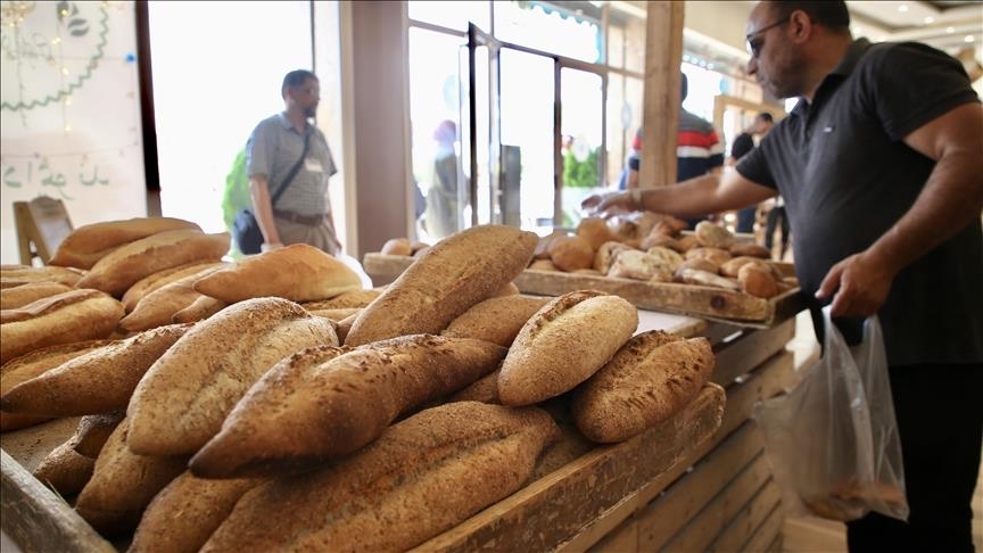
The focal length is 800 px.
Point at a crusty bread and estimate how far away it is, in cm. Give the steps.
Location: (337, 401)
Endpoints: (189, 464), (498, 346)
Size in pixels = sqrt((498 - 189)^2 + (464 - 346)^2) = 331 px
True size: about 27.5 cm
Depth = focal length * true size / size in pixels = 800 * 27.5 / 331 = 66.5 cm
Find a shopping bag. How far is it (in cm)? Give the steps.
Location: (837, 434)
Endpoints: (828, 308), (835, 518)
Size in pixels = sqrt((835 - 828)^2 + (518 - 308)^2) = 210 px
True size: about 38.6 cm
Depth = focal length * true size / size in pixels = 800 * 38.6 / 210 = 147.0 cm
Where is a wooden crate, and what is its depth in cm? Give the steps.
Location: (632, 291)
Endpoints: (362, 264), (799, 308)
Size in pixels = sqrt((799 - 362)^2 + (308 - 264)^2) = 439 px
True size: about 81.9 cm
Depth = focal length * true size / size in pixels = 800 * 81.9 / 439 = 149.2 cm
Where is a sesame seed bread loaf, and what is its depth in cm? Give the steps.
Location: (215, 371)
Endpoints: (129, 439), (302, 307)
Size in pixels = sqrt((302 - 129)^2 + (439 - 307)^2) = 218 px
True size: about 19.5 cm
Depth = focal length * true size / size in pixels = 800 * 19.5 / 218 = 71.6 cm
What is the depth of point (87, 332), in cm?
100.6
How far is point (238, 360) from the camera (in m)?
0.739
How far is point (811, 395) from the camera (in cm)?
150.8
